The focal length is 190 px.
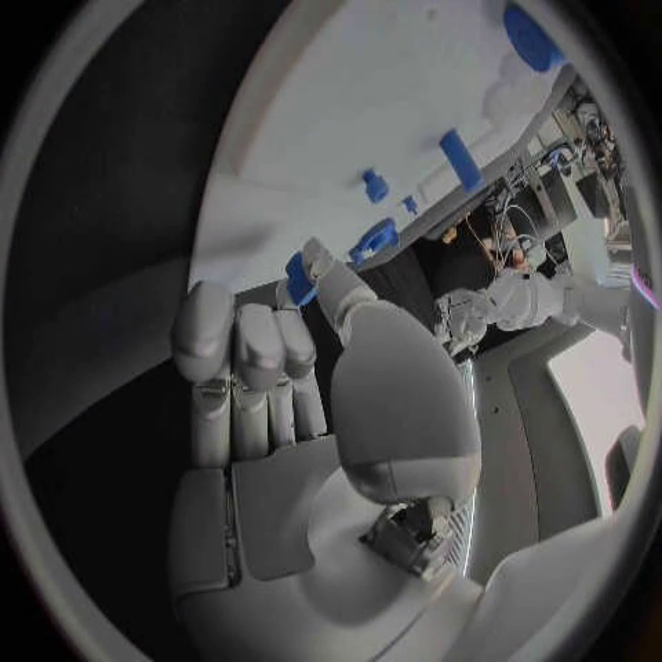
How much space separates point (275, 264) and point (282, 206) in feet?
0.220

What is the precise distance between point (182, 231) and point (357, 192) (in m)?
0.107

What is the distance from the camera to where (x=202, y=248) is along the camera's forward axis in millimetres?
86

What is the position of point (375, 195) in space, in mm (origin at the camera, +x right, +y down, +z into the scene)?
(28, -61, 91)

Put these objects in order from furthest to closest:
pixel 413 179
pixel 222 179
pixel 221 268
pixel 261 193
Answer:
pixel 413 179 > pixel 221 268 > pixel 261 193 > pixel 222 179

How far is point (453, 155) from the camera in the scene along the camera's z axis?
0.087m

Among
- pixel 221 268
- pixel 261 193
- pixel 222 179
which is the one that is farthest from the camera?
pixel 221 268

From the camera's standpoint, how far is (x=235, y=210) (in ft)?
0.261

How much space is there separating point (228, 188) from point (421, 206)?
0.307m

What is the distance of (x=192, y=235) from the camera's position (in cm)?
8.0

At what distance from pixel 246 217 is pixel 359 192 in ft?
0.242

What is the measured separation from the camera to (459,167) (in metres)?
0.087

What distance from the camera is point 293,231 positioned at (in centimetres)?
13.1

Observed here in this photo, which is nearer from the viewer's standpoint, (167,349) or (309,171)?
(309,171)

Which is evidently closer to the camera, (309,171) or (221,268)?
(309,171)

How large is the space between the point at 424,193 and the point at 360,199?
0.140 meters

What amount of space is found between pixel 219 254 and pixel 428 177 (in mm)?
223

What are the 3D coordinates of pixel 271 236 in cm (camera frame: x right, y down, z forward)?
(-3.9, -5.3, 12.0)

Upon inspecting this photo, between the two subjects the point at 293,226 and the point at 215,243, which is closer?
the point at 215,243

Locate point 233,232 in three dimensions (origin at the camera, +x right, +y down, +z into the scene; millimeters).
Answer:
(-53, -45, 93)

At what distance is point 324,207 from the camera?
0.127 metres

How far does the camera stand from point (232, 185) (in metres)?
0.066

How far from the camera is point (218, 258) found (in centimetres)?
10.3
